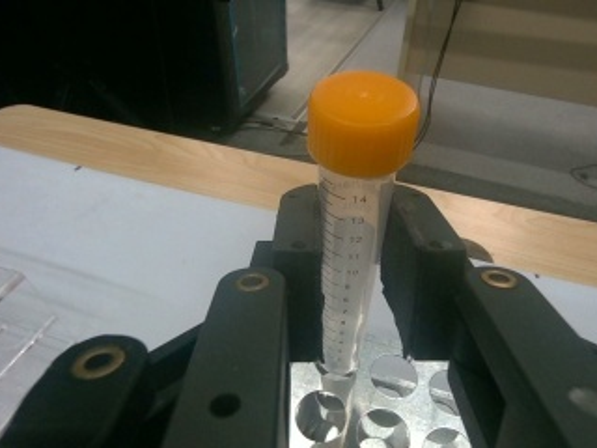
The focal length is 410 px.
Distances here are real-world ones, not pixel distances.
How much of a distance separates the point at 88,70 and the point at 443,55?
43.65 inches

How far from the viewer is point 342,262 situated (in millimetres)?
91

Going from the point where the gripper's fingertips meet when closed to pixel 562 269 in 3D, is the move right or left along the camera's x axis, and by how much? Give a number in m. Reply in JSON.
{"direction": "right", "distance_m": 0.197}

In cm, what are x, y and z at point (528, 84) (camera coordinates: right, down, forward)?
(72.6, -43.8, 123.0)

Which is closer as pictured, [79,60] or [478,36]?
[478,36]

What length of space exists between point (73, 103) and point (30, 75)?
143 mm

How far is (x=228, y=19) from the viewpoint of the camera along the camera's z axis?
135.1 centimetres

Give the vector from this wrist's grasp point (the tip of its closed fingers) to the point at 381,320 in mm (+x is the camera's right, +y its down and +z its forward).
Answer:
(38, 56, 149)

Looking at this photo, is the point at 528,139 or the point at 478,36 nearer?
the point at 478,36

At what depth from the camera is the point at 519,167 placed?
5.066 ft

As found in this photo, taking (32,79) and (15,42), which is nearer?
(15,42)

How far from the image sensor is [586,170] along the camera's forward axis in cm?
152.5

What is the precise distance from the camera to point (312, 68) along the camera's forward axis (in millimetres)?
2210

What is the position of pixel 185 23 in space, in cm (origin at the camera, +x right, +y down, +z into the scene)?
(-35.5, -63.5, 130.0)

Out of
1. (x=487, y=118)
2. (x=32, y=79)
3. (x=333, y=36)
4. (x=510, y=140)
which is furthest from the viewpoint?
(x=333, y=36)

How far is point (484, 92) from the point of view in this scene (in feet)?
6.60

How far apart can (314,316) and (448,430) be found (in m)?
0.10

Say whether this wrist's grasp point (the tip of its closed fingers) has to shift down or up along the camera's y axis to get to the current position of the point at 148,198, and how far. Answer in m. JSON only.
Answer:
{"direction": "up", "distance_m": 0.028}

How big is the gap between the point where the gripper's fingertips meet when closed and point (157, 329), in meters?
0.19

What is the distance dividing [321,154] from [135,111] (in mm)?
1515

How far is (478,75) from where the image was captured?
49.98 inches

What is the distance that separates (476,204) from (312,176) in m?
0.16

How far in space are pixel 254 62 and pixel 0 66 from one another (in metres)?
0.84

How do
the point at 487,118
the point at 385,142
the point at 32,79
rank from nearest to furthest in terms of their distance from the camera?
the point at 385,142, the point at 32,79, the point at 487,118

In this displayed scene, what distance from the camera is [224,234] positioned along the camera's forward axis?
320 millimetres

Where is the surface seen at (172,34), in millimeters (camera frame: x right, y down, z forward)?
(-405, -613, 1332)

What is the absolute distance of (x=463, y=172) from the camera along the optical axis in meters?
1.51
